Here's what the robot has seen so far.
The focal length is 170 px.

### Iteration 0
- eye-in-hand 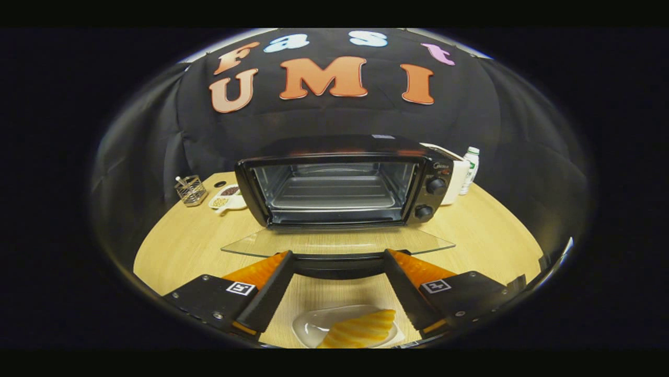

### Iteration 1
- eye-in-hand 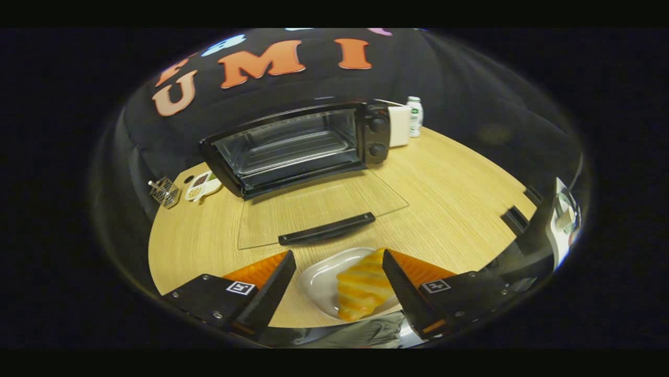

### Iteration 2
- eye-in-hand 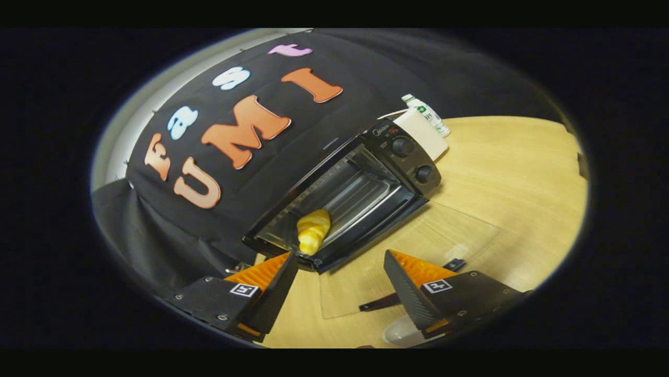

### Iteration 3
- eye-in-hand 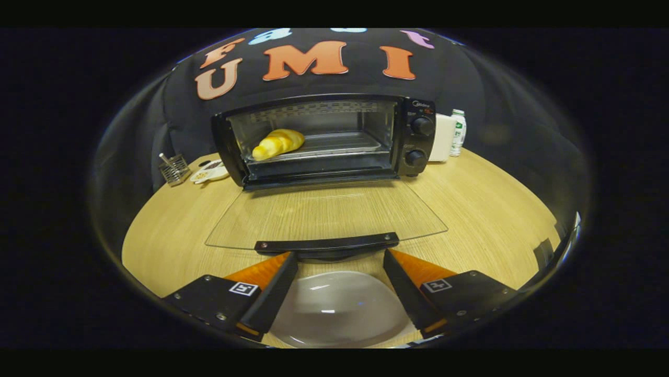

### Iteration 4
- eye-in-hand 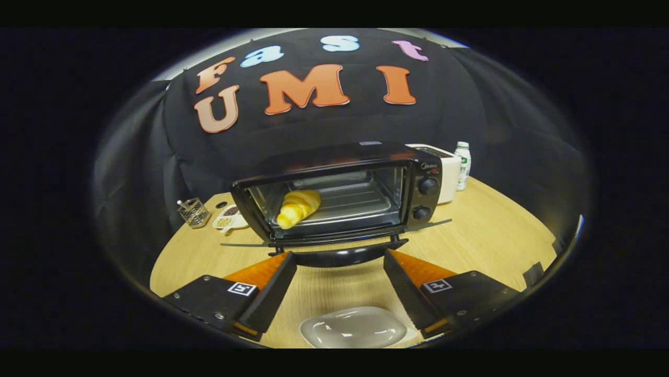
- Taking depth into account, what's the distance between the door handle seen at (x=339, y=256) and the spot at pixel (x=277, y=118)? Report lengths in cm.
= 77.1
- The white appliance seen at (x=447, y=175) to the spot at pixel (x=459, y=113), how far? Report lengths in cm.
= 73.1
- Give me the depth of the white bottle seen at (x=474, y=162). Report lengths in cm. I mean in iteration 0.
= 40.7
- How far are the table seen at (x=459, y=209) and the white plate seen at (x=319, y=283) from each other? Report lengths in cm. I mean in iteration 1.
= 30.1
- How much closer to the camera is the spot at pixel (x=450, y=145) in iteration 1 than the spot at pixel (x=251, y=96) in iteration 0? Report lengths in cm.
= 14.0
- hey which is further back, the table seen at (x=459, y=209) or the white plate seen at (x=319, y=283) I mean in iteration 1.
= table
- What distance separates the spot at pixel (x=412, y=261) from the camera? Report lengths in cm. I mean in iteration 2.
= 11.5
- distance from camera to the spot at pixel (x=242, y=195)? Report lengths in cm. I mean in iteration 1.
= 34.4
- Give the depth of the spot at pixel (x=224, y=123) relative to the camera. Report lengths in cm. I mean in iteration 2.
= 62.6
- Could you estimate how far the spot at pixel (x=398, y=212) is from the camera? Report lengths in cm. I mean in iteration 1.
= 30.3
